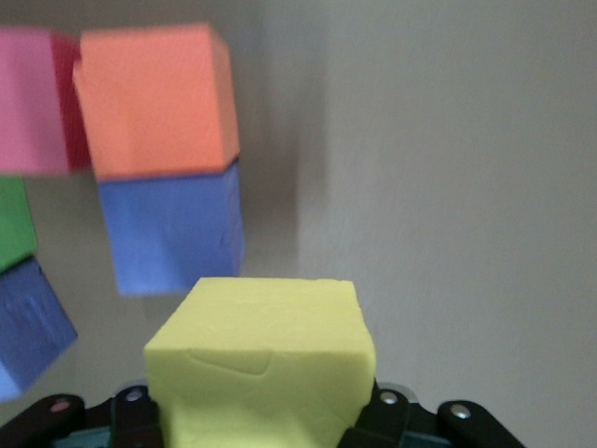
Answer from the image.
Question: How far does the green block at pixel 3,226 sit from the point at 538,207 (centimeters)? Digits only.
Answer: 33

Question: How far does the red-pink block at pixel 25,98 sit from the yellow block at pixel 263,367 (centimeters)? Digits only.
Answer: 15

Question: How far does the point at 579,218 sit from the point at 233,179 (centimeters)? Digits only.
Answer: 23

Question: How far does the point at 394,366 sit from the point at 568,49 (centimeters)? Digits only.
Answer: 23

